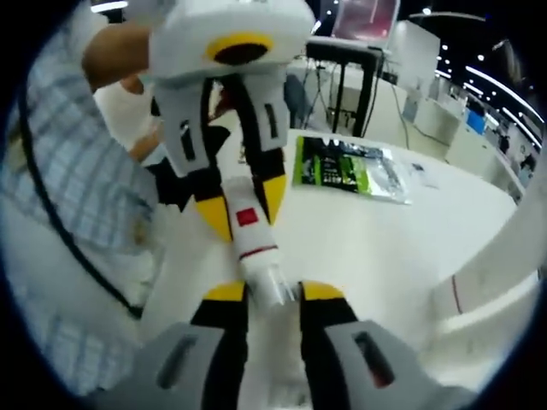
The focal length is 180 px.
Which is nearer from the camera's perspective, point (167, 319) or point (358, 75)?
point (167, 319)

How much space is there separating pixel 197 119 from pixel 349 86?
1.701 m

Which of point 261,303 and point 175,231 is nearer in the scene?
point 261,303

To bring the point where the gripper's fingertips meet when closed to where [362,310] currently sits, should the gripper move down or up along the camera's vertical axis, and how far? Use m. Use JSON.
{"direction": "down", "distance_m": 0.027}

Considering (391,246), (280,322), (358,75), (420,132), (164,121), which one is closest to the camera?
(164,121)

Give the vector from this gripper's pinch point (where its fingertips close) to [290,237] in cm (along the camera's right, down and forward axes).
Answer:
(0.2, -2.6, 2.6)

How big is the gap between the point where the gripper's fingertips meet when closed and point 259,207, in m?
0.060

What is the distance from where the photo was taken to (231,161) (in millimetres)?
229

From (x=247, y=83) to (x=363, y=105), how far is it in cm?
55.0

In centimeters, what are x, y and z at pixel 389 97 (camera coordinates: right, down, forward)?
(111.7, -103.6, 124.9)

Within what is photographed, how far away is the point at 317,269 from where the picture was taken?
0.133m

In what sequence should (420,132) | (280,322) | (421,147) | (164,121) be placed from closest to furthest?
1. (164,121)
2. (280,322)
3. (421,147)
4. (420,132)

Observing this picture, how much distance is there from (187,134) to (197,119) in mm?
11

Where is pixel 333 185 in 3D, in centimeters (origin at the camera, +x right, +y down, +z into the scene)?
(6.8, -2.1, 19.7)

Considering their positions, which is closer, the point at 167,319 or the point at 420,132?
the point at 167,319

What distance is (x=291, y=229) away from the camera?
0.160m

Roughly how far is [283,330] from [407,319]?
106 mm

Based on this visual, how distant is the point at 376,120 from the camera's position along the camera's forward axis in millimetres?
1471

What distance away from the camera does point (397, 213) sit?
0.170m

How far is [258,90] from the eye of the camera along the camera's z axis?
0.102 meters

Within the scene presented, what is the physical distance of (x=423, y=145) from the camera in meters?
1.893

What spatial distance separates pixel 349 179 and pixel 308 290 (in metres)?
0.154

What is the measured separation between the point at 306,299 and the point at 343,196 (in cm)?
13.1

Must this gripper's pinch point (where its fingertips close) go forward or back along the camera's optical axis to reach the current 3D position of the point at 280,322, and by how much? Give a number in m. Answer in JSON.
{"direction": "back", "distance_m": 0.021}

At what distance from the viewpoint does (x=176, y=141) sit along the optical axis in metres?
0.095

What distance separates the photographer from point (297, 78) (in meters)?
1.137

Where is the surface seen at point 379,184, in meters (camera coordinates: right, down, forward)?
(0.134, -0.025, 0.201)
